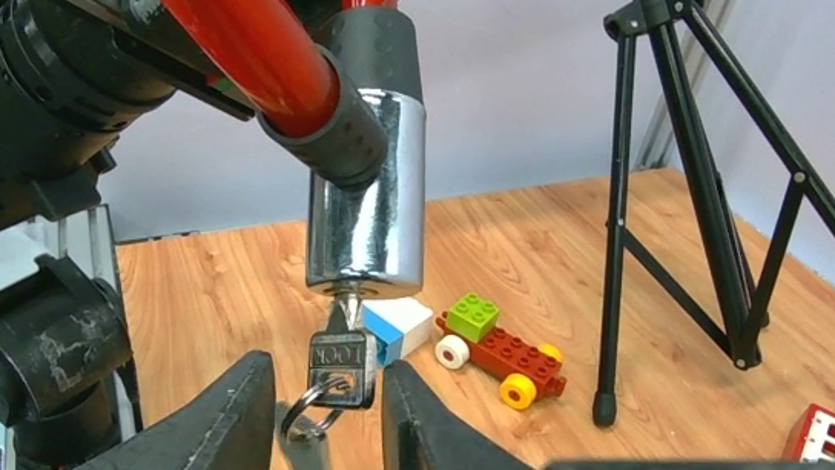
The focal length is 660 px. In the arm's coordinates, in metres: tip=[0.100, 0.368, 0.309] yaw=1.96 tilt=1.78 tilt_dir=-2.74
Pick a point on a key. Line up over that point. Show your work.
Key: pixel (338, 364)
Where the gripper would land: (326, 367)
Offset right in the image ≈ 0.003 m
Offset up in the image ≈ -0.013 m
Image right, in the arm's axes = (cos(yaw), sin(yaw)) = (cos(1.96), sin(1.96)) = (-0.379, 0.925)
Image up, in the arm's axes = (-sin(yaw), cos(yaw)) = (-0.925, -0.379)
Move = offset right · image right + offset up · image up = 0.003 · (-0.379, 0.925) + (-0.013) · (-0.925, -0.379) = (0.011, 0.008) m
Target = tip + move = (0.100, 0.368) + (0.011, 0.008) = (0.111, 0.376) m
Distance to move = √(0.011² + 0.008²) = 0.014 m
Lined up before moving (within 0.02 m)? 0.014 < 0.02, so yes
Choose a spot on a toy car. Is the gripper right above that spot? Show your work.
Toy car: pixel (499, 346)
Where the gripper would land: (326, 367)
Offset right in the image ≈ 0.141 m
Offset up in the image ≈ 0.292 m
Image right, in the arm's axes = (cos(yaw), sin(yaw)) = (cos(1.96), sin(1.96)) = (-0.379, 0.925)
Image up, in the arm's axes = (-sin(yaw), cos(yaw)) = (-0.925, -0.379)
Move = offset right · image right + offset up · image up = 0.141 · (-0.379, 0.925) + 0.292 · (-0.925, -0.379) = (-0.324, 0.020) m
Target = tip + move = (0.100, 0.368) + (-0.324, 0.020) = (-0.224, 0.388) m
Distance to move = √((-0.324)² + 0.020²) = 0.325 m
Lined up (within 0.02 m)? 0.325 ≥ 0.02, so no
